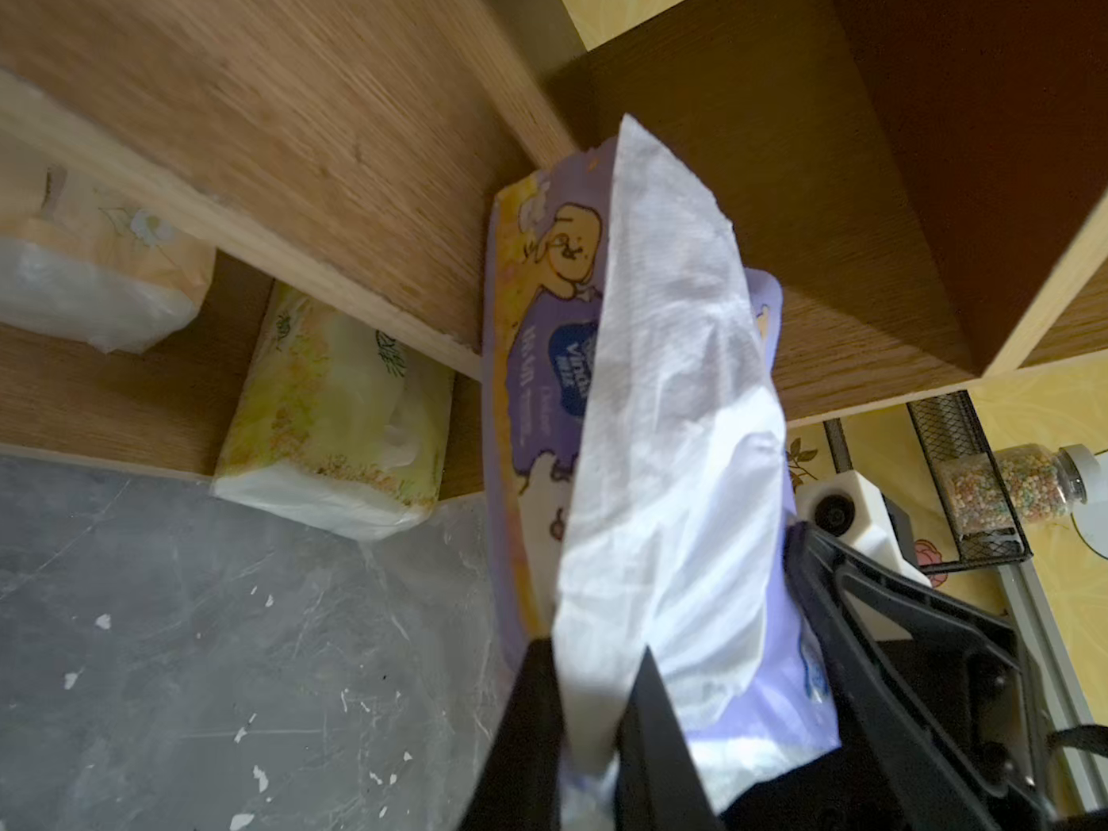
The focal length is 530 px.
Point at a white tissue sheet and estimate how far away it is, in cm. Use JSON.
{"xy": [672, 534], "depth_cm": 8.9}
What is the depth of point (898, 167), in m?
0.24
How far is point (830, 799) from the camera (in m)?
0.15
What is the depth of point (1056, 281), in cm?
14.0
